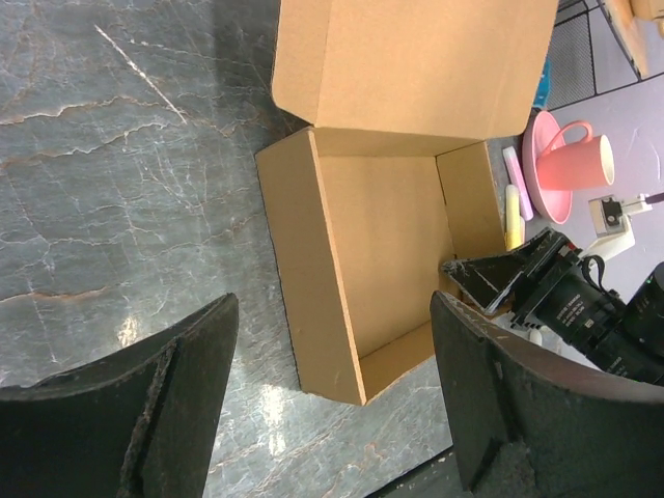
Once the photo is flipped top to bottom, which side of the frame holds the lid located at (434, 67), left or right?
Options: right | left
right
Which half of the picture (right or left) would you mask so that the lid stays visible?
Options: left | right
left
